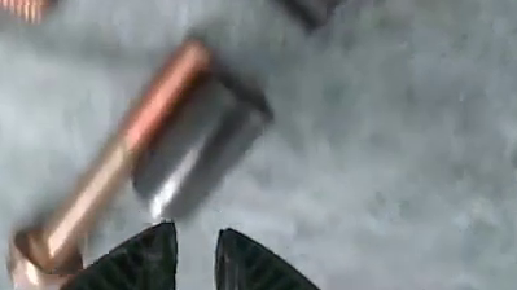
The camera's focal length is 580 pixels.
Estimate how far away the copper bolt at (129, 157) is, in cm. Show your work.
Physical size ≈ 7.7 cm
Endpoints: (16, 287), (210, 66)
Apparent size = √((210 - 16)² + (287 - 66)²) = 294 px
Depth = focal length × physical size / apparent size = 580 × 7.7 / 294 = 15.2 cm
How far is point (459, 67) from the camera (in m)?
0.140
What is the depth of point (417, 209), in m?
0.154
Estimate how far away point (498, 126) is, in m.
0.145
